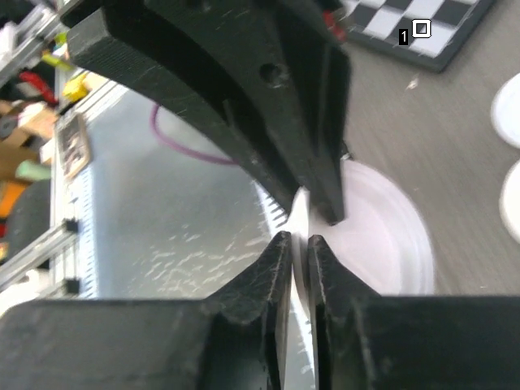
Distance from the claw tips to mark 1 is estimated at 362 millimetres.
